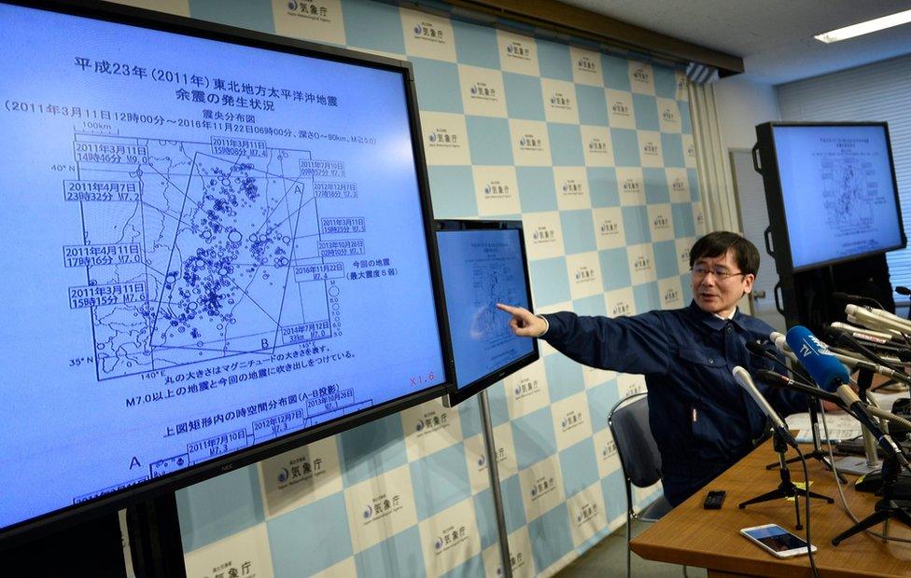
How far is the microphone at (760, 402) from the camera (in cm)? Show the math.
Opposite edges: (734, 366), (795, 449)
Actual span parallel to the image plane ≈ 22.1 cm
Apparent span = √((795 − 734)² + (449 − 366)²) = 103 px
Focal length ≈ 680 px
Distance from the camera = focal length × actual span ÷ apparent span = 680 × 22.1 ÷ 103 = 145.9 cm
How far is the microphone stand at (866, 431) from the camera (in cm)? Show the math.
Opposite edges: (876, 375), (869, 468)
Actual span parallel to the image plane ≈ 24.8 cm
Apparent span = √((876 − 869)² + (468 − 375)²) = 93 px
Distance from the camera = focal length × actual span ÷ apparent span = 680 × 24.8 ÷ 93 = 181.3 cm
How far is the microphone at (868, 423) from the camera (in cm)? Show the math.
Opposite edges: (839, 386), (910, 473)
Actual span parallel to the image plane ≈ 20.8 cm
Apparent span = √((910 − 839)² + (473 − 386)²) = 112 px
Distance from the camera = focal length × actual span ÷ apparent span = 680 × 20.8 ÷ 112 = 126.3 cm
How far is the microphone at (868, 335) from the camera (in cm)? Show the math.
Opposite edges: (830, 327), (904, 339)
Actual span parallel to the image plane ≈ 18.6 cm
Apparent span = √((904 − 830)² + (339 − 327)²) = 75 px
Distance from the camera = focal length × actual span ÷ apparent span = 680 × 18.6 ÷ 75 = 168.6 cm
